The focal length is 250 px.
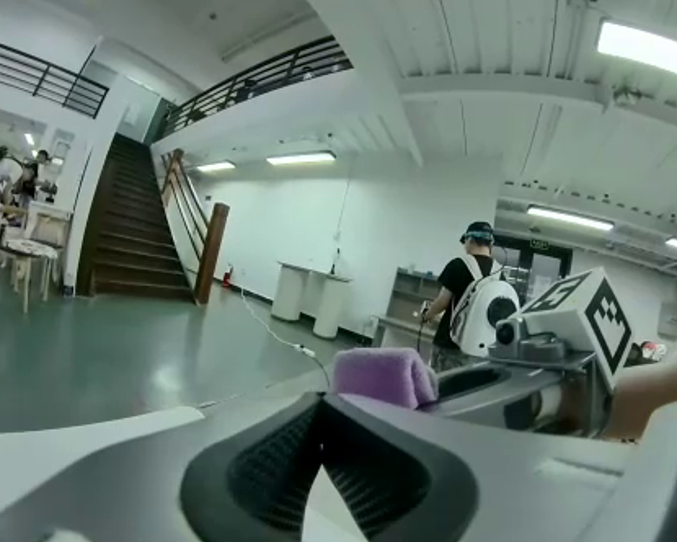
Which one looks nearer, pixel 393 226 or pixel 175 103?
pixel 393 226

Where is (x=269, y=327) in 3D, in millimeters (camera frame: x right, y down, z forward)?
(-784, 653, 2732)

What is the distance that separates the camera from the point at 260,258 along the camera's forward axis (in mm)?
4147

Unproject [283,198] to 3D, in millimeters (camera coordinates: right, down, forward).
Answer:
(-941, -1251, 4062)

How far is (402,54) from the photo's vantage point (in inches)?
66.04

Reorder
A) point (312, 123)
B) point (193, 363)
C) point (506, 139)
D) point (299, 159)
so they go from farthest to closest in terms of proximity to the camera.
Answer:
point (299, 159), point (312, 123), point (506, 139), point (193, 363)

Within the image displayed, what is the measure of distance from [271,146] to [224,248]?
7.128ft

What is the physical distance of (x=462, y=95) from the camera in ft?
5.67

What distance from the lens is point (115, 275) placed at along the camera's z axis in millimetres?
2090

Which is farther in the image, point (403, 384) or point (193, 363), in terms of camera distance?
point (193, 363)

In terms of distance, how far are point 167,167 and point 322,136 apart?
3.41 m

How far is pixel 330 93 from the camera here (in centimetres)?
237.5

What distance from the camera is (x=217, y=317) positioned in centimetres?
248.7

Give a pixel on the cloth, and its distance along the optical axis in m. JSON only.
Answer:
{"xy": [384, 374], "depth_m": 0.139}

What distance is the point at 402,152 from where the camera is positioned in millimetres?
3227

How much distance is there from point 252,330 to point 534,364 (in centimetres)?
255.9

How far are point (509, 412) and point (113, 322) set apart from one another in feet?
7.52

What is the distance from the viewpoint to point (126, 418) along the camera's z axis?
14.13 inches
